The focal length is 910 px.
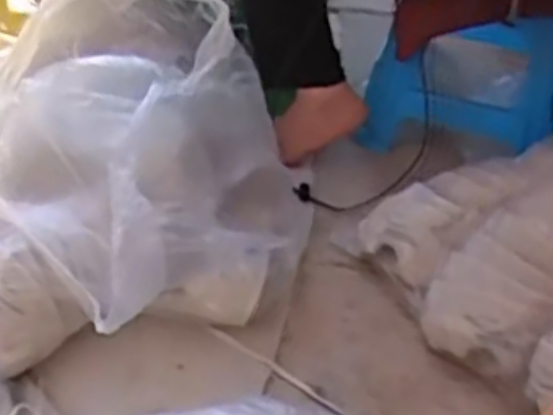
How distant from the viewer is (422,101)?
1.483 meters

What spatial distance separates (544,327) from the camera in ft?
3.486

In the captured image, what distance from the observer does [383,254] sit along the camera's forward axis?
122.4 centimetres

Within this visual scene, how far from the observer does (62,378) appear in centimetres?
99.7

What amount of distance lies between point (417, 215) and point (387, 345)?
181 mm

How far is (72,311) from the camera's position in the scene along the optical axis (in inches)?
36.86

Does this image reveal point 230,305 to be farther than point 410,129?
No

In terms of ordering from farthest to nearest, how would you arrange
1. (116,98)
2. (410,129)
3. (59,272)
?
(410,129) > (116,98) > (59,272)

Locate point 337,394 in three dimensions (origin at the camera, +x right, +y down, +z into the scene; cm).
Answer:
(7.3, 22.2, 107.1)

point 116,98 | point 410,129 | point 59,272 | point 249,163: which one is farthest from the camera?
point 410,129

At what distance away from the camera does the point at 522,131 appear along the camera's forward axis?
1.481m

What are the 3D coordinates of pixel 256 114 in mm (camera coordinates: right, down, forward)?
(-28, -125, 1237)

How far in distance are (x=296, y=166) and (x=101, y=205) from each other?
488mm

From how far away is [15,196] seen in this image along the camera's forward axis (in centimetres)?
98.5

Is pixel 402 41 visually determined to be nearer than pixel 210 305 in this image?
No

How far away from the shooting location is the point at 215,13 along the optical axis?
121.0 centimetres

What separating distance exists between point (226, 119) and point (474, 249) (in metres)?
0.346

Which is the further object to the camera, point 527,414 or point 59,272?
point 527,414

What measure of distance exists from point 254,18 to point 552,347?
0.734 metres

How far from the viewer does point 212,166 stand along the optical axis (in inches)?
43.32

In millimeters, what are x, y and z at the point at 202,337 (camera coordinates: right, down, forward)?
(-88, 154, 1063)

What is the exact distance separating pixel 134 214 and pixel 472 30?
2.355 ft

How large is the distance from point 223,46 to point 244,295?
12.70 inches
